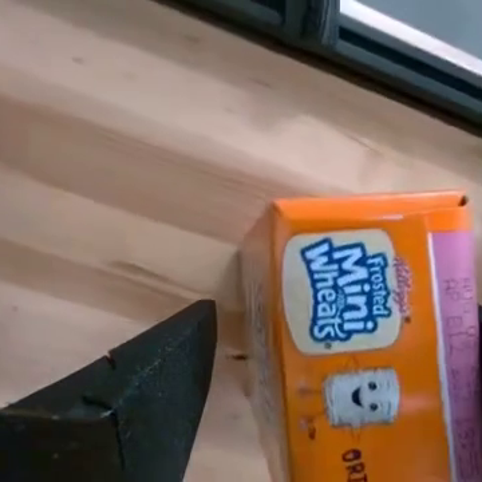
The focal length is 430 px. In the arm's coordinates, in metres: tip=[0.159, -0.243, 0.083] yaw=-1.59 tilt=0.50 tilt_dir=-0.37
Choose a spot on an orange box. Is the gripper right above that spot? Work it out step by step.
Orange box: pixel (359, 261)
Spot straight below the gripper: (333, 315)
Error right in the picture ≈ -0.004 m
Error up in the picture ≈ 0.012 m
Picture right, in the arm's axes = (cos(yaw), sin(yaw)) = (cos(-1.59), sin(-1.59)) = (-0.019, -1.000)
Picture up, in the arm's axes = (-sin(yaw), cos(yaw)) = (1.000, -0.019)
Move = error right * picture right + error up * picture up = -0.004 * (-0.019, -1.000) + 0.012 * (1.000, -0.019) = (0.012, 0.004) m
Target = tip + move = (0.159, -0.243) + (0.012, 0.004) = (0.171, -0.239) m
Distance to move = sqrt(0.012^2 + 0.004^2) = 0.013 m
Lined up (within 0.02 m)? 0.013 < 0.02, so yes
